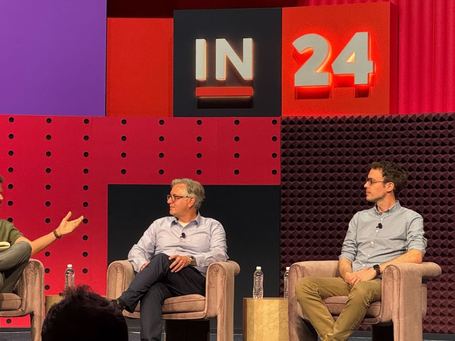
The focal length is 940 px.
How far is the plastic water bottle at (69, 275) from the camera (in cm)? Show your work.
Endpoints: (69, 263), (69, 288)
True span ≈ 16.5 cm
Span in pixels = 288 − 263 = 25 px
Depth = focal length × true span ÷ span in pixels = 940 × 16.5 ÷ 25 = 620.4 cm
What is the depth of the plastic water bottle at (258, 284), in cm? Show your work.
Endpoints: (258, 266), (257, 298)
True span ≈ 21.0 cm
Span in pixels = √((258 − 257)² + (298 − 266)²) = 32 px
Depth = focal length × true span ÷ span in pixels = 940 × 21.0 ÷ 32 = 616.9 cm
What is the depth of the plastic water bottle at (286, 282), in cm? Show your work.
Endpoints: (286, 266), (285, 298)
True span ≈ 21.5 cm
Span in pixels = √((286 − 285)² + (298 − 266)²) = 32 px
Depth = focal length × true span ÷ span in pixels = 940 × 21.5 ÷ 32 = 631.6 cm
